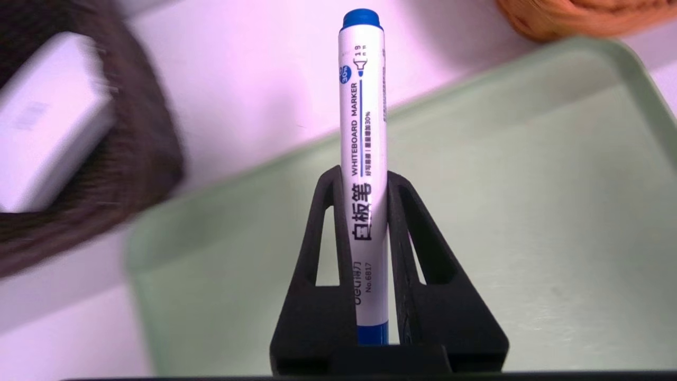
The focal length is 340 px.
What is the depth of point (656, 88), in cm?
22.5
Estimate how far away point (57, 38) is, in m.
0.230
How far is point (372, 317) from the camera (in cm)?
11.8
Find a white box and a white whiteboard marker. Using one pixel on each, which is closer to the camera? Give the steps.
White box: at (48, 117), depth ≈ 22.1 cm
White whiteboard marker: at (362, 132), depth ≈ 11.4 cm
Compare the depths: 11.4 < 22.1
Answer: white whiteboard marker
